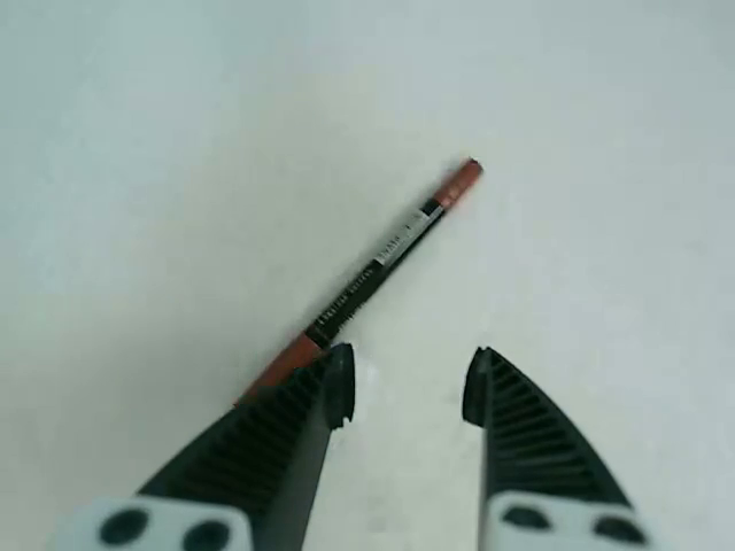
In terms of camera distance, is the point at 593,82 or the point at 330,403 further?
the point at 593,82

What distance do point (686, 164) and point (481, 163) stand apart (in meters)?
0.09

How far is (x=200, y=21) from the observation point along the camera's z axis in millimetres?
243

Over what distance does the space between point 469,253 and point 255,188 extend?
0.321ft

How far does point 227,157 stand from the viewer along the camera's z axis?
23.0 centimetres

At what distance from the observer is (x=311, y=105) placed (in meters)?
0.24

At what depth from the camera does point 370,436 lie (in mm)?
209

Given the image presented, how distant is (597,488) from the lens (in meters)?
0.08

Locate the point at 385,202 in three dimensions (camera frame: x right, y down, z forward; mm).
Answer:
(3, -32, 228)

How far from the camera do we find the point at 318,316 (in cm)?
21.4

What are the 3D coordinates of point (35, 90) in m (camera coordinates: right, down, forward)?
(-0.155, -0.084, 0.234)

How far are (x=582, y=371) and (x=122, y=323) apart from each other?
0.631 ft

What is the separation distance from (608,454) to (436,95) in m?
0.17

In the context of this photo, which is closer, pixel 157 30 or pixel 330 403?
pixel 330 403

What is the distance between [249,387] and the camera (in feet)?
0.69

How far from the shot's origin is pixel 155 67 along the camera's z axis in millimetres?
238

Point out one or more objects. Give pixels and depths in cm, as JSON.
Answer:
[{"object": "white table", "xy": [597, 138], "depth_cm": 23.8}, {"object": "pencil", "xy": [385, 258], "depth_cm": 21.9}]

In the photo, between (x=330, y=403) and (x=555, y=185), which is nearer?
(x=330, y=403)
